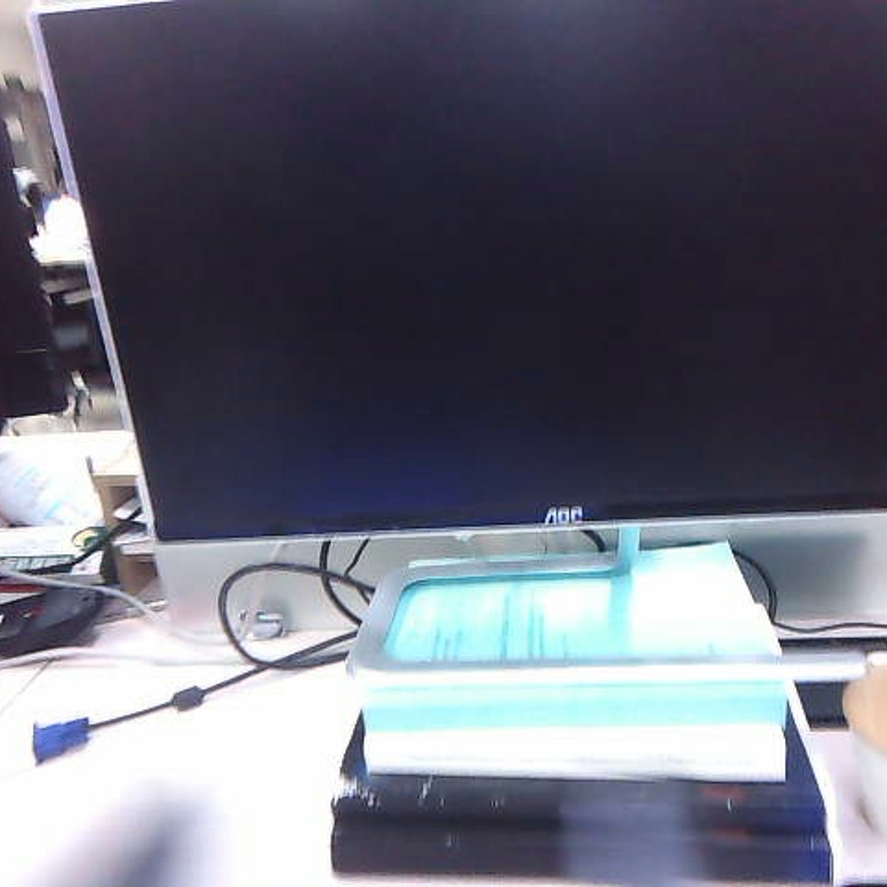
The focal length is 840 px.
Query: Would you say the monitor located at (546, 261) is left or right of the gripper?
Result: right
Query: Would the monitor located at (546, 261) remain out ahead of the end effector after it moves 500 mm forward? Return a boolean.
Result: false
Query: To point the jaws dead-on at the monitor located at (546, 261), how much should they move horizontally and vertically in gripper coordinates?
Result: right: 26 mm, then down: 79 mm
